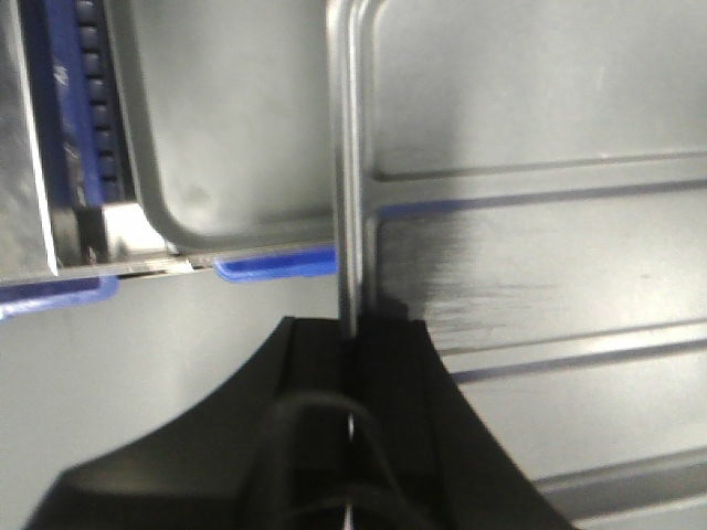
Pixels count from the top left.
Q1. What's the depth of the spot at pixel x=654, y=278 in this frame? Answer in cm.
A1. 14.3 centimeters

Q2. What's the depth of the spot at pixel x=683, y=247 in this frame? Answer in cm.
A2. 14.3 centimeters

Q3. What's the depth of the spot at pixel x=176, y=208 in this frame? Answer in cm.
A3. 27.4 centimeters

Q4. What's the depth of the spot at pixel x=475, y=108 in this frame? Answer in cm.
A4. 12.2 centimeters

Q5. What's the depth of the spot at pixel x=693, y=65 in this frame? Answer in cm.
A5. 13.1 centimeters

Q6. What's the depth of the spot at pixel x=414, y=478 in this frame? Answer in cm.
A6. 6.9 centimeters

